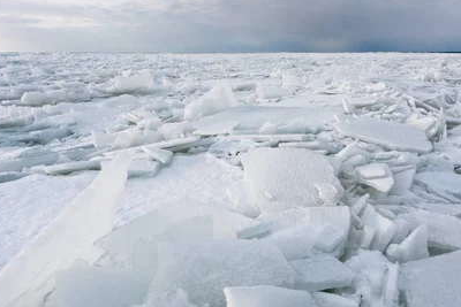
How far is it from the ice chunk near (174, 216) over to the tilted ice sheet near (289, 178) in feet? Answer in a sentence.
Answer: I'd say 4.1 feet.
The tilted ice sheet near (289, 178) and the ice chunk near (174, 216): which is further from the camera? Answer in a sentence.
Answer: The tilted ice sheet is deeper.
